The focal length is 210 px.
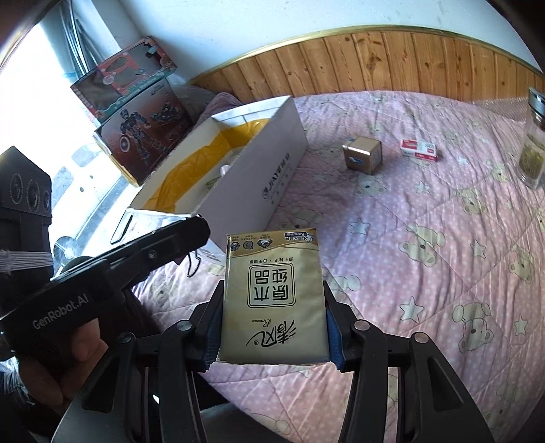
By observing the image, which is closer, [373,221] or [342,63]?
[373,221]

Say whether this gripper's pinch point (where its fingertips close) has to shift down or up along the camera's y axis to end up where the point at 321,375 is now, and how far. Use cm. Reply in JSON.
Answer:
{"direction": "down", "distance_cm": 11.1}

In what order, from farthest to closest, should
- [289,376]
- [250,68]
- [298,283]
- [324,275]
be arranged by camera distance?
[250,68], [324,275], [289,376], [298,283]

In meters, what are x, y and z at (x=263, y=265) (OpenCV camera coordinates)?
(-0.005, 0.018, 0.107)

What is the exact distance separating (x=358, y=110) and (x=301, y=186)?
0.315m

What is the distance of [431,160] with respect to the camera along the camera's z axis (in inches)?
10.81

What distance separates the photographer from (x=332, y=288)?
230mm

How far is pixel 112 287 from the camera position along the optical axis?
61mm

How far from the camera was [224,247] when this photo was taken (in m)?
0.250

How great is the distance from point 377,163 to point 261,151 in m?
0.192

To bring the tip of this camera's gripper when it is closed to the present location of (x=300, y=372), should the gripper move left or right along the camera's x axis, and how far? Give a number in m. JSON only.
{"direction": "right", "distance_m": 0.029}

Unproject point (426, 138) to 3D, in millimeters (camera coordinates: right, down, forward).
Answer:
(311, -187, 309)

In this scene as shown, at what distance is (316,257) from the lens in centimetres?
10.8

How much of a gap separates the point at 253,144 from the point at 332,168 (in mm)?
161

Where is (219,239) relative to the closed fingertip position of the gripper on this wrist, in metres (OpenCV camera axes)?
(-0.063, -0.026, 0.112)

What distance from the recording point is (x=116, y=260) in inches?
2.95

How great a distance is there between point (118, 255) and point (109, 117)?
88.2 cm

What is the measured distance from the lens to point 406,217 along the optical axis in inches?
9.51

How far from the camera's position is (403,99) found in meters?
0.418

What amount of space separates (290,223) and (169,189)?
26.6 centimetres

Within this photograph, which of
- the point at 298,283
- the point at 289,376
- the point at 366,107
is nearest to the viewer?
the point at 298,283

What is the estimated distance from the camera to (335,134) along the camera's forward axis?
1.374ft

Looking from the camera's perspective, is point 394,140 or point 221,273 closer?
point 221,273

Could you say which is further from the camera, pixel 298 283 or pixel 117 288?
pixel 298 283

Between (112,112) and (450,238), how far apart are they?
1076 mm

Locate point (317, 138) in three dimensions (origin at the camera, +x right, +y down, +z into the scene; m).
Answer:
(0.101, -0.209, 0.433)

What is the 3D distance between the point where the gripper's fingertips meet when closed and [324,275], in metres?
0.131
